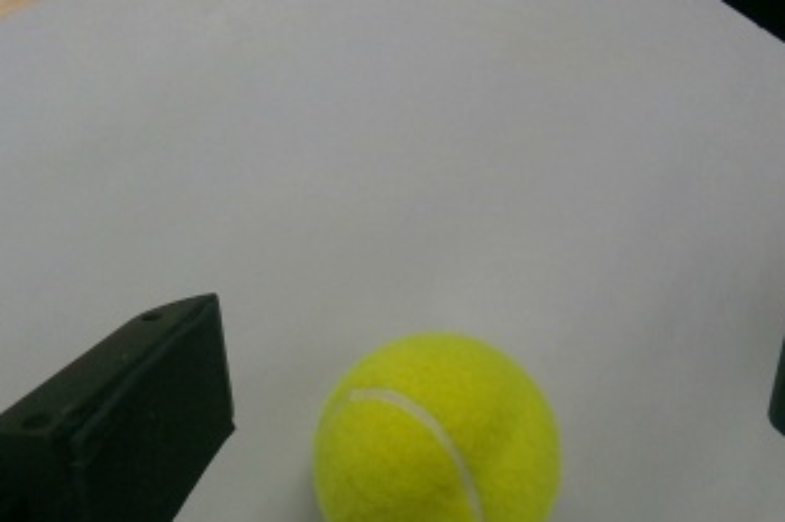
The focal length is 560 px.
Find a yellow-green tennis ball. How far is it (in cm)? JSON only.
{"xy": [434, 441], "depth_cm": 12.3}
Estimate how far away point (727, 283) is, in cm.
24.8
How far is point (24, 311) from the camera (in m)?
0.174
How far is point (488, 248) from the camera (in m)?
0.225
